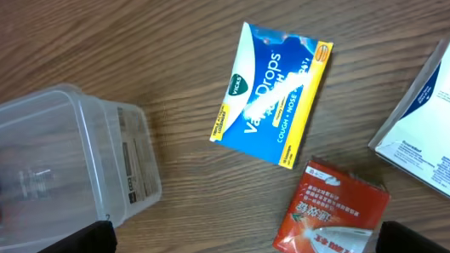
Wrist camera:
- Would a person facing the camera need to reach to their left to get the packet at 338,204?
- yes
- If air were blown at the white Universal box at 446,136 from the photo's middle outward, which way would the white Universal box at 446,136 be pushed, right or left?
- right
